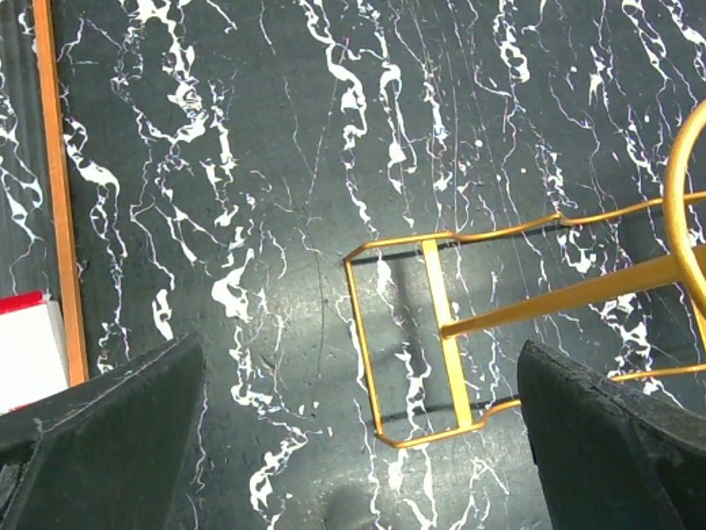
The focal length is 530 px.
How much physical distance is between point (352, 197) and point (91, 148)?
0.688 ft

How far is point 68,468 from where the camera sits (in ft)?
0.273

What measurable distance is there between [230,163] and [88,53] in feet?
0.469

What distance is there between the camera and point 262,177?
443 millimetres

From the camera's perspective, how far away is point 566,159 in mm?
503

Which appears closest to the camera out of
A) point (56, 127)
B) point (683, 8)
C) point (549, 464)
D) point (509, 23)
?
point (549, 464)

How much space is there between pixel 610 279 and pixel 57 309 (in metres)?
0.360

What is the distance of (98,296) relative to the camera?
402 millimetres

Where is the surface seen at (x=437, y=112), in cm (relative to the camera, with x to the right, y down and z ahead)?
(7.7, -13.8, 48.6)

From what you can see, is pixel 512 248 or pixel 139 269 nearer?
pixel 139 269

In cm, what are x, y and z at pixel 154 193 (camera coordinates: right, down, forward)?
(-15.7, -5.6, 42.4)

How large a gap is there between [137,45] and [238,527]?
0.391 metres

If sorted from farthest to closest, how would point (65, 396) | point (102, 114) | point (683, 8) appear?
point (683, 8), point (102, 114), point (65, 396)

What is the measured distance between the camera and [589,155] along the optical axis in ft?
1.668

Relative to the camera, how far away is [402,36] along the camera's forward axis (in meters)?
0.493

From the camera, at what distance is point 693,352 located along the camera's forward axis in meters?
0.491

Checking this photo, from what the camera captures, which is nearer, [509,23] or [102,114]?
[102,114]

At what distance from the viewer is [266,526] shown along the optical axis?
39.4 cm

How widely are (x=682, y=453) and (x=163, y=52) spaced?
47.3cm

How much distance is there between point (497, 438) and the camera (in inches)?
17.30

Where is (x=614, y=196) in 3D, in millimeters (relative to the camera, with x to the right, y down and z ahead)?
(251, -66, 505)

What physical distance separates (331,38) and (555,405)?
436mm

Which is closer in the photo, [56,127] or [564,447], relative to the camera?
[564,447]
